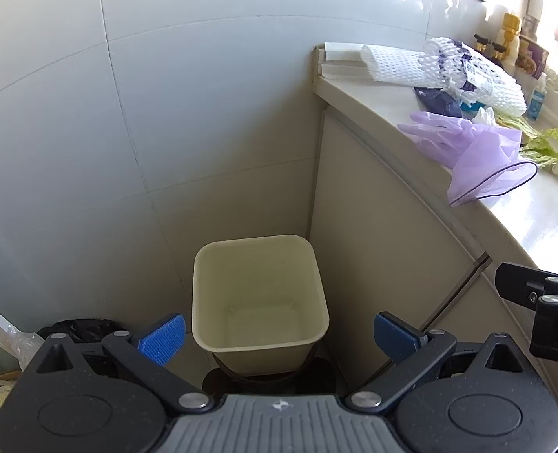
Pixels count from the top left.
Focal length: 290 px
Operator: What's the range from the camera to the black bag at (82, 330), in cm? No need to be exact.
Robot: Estimated at 64cm.
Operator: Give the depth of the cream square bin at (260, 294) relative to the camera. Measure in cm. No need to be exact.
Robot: That's 64cm.
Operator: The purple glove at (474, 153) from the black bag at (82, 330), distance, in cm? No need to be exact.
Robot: I get 91cm.
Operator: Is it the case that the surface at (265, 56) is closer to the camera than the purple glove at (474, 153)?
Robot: No.
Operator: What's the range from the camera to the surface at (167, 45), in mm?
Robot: The camera is 346mm from the surface at (167, 45).
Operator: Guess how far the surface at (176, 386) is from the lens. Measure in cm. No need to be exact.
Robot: Roughly 6cm from the viewpoint.
